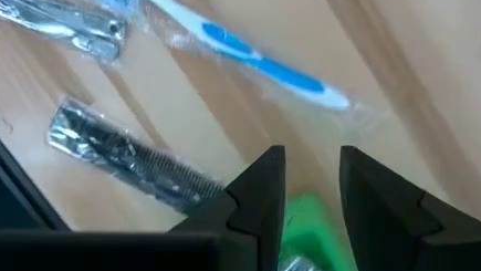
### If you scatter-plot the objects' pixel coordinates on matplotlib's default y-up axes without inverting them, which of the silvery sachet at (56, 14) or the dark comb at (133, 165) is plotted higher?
the dark comb

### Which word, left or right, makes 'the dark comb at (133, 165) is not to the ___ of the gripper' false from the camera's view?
left

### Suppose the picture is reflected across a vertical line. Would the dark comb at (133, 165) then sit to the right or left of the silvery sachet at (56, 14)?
left

